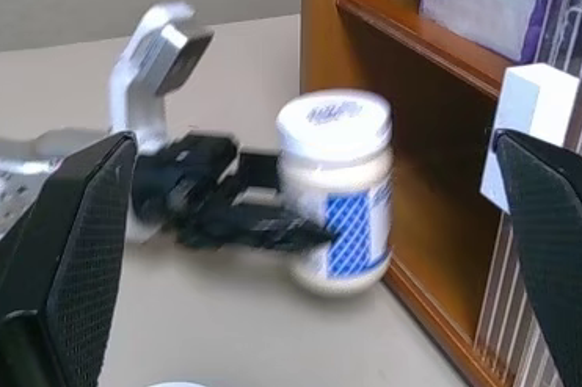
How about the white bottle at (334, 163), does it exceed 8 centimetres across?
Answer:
no
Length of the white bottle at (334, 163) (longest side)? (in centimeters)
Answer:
10.9 centimetres
